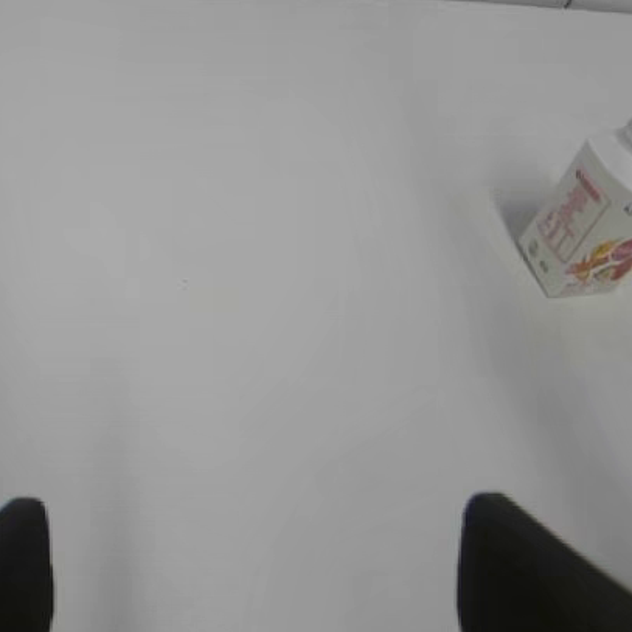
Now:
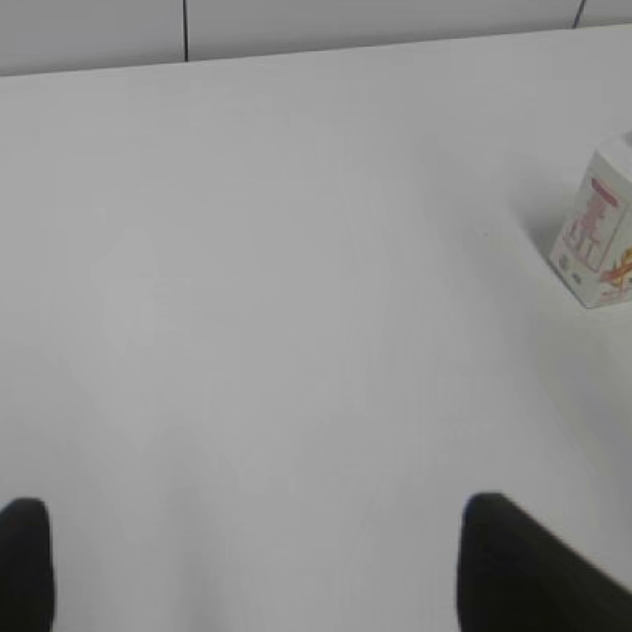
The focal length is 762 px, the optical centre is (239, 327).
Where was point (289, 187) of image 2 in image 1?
[271, 132]
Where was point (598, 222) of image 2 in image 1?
[576, 214]
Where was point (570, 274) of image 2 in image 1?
[538, 261]
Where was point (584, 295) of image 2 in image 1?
[548, 284]
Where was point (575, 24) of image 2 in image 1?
[567, 4]
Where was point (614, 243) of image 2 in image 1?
[588, 237]
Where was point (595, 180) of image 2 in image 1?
[580, 172]
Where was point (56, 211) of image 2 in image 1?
[23, 123]
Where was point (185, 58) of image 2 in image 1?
out of view
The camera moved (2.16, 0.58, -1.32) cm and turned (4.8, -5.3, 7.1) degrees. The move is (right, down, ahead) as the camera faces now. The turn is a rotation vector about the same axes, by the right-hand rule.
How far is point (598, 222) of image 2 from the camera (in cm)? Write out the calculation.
Match in image 1: (576, 214)
Lens distortion: small
With the camera's turn undone = (576, 214) rotated by (-4.8, 5.3, -7.1) degrees = (646, 228)
Shift in x = 646 - 598 = 48 px
Pixels from centre = 646 - 239 = 407 px
Depth = (focal length * move right - pixels from centre * move ahead) / shift = (762 * 2.16 - 407 * (-1.32)) / 48 = (1645.92 - (-537.24)) / 48 = 2183.16 / 48 = 45.5 cm
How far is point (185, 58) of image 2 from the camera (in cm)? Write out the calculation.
Match in image 1: out of view, so can't triangulate
Depth by eye ~ 68.9 cm
